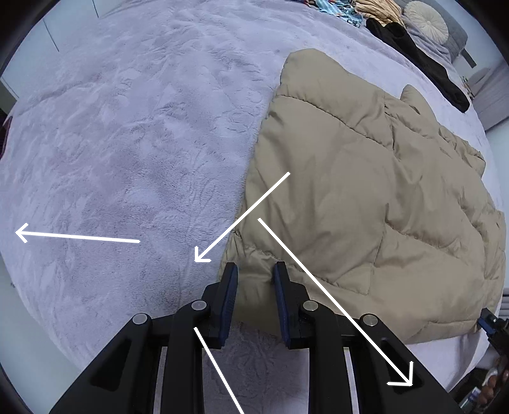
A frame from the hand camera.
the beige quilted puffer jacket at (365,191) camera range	11.3 cm.
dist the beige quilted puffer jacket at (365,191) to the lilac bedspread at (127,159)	18.9 cm.
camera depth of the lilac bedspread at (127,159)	14.0 cm.
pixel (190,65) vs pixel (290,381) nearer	Pixel (290,381).
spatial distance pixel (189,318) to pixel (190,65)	26.6 cm.
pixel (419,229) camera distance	11.3 cm.
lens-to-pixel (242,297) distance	11.3 cm.
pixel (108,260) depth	11.2 cm.
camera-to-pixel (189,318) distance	6.6 cm.
